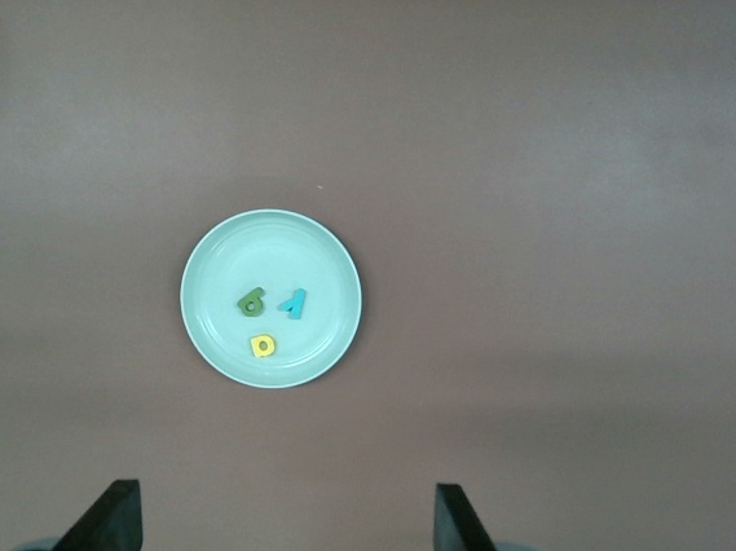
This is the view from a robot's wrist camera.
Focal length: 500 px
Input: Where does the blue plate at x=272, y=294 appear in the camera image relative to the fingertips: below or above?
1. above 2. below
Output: 1. above
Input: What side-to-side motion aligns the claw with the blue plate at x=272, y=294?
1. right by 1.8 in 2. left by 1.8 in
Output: 2. left by 1.8 in
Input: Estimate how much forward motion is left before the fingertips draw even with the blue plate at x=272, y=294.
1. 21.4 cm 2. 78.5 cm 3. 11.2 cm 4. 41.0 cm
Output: 4. 41.0 cm
